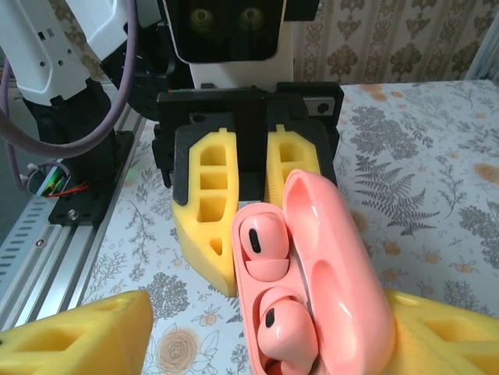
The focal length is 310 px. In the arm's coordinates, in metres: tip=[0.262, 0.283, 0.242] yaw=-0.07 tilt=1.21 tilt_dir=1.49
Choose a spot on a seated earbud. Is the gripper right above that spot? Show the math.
Seated earbud: at (263, 237)
Where the gripper would land: (255, 303)
Offset right in the image ~ 0.003 m
Offset up in the image ~ 0.013 m
Image right, in the arm's axes = (cos(yaw), sin(yaw)) = (cos(-0.07), sin(-0.07)) = (0.998, -0.070)
Image up, in the arm's axes = (-sin(yaw), cos(yaw)) = (0.070, 0.998)
Move = offset right * image right + offset up * image up = 0.003 * (0.998, -0.070) + 0.013 * (0.070, 0.998) = (0.004, 0.013) m
Goal = tip + move = (0.262, 0.283) + (0.004, 0.013) = (0.266, 0.296) m
Length of the move = sqrt(0.004**2 + 0.013**2) = 0.014 m
Lined up (within 0.02 m)? 0.014 < 0.02, so yes
